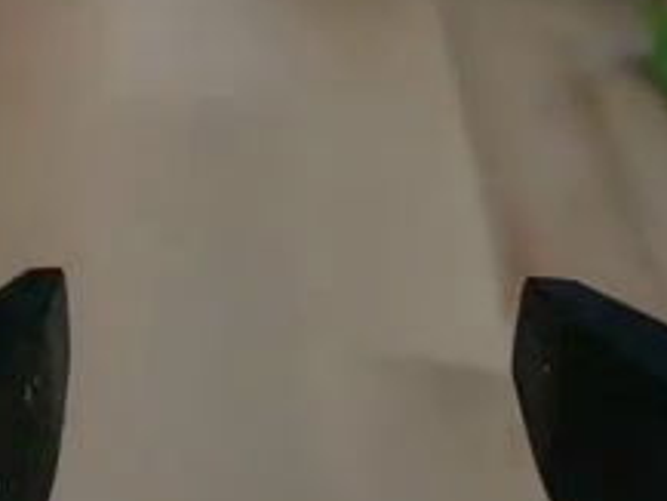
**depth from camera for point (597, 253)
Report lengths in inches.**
9.6 in.

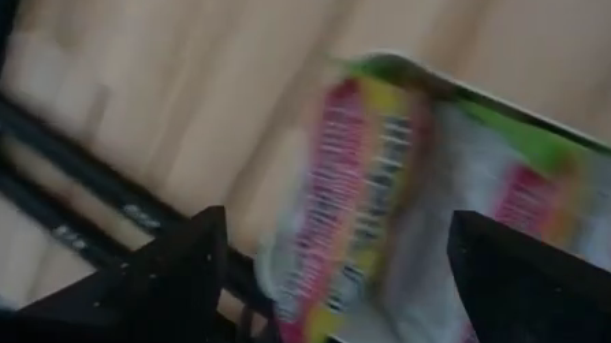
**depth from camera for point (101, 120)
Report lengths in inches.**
13.2 in.

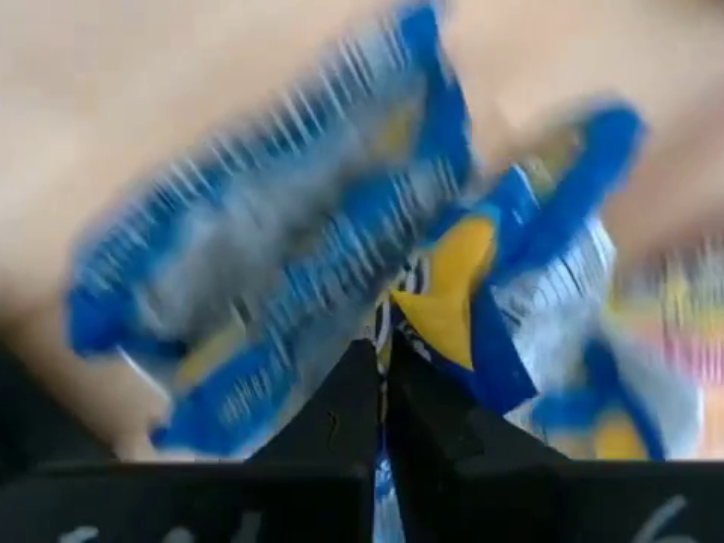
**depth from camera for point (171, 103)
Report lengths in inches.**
8.4 in.

